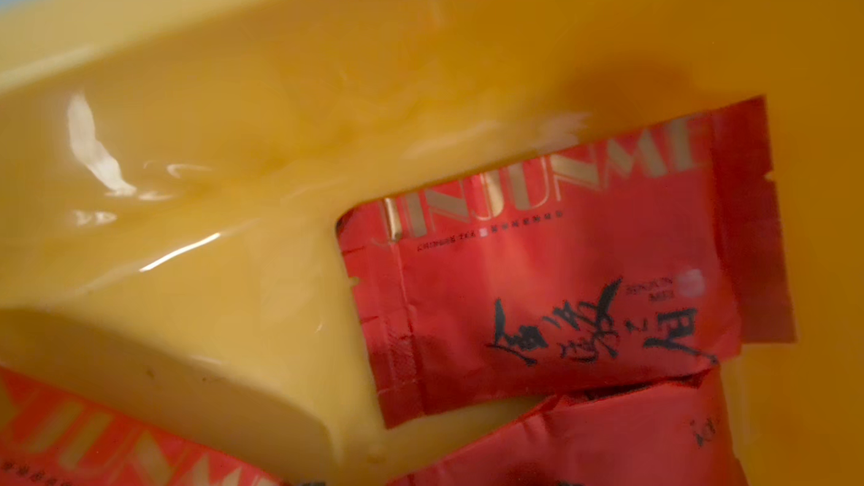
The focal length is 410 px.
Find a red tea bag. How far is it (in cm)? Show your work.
Pixel: (585, 267)
Edge pixels: (363, 329), (779, 222)
Apparent size = √((779 − 363)² + (329 − 222)²) = 430 px
Physical size ≈ 9.7 cm
Depth = focal length × physical size ÷ apparent size = 410 × 9.7 ÷ 430 = 9.2 cm
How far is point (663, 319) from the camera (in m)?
0.095
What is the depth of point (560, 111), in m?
0.103
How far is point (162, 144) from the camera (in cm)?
7.5
